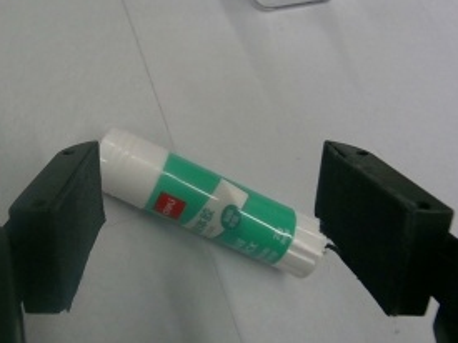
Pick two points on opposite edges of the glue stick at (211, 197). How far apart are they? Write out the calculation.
Physical span ≈ 2.3 cm
Opposite edges: (197, 231), (221, 177)
Span in the image = sqrt((221 - 197)^2 + (231 - 177)^2) = 59 px
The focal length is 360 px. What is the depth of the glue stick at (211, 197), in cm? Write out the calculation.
Distance from the camera = focal length * physical span / span in the image = 360 * 2.3 / 59 = 14.0 cm
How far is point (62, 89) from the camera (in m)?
0.165
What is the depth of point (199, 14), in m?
0.199
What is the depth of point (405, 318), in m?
0.164
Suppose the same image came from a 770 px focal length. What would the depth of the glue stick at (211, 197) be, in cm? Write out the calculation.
Distance from the camera = focal length * physical span / span in the image = 770 * 2.3 / 59 = 30.0 cm
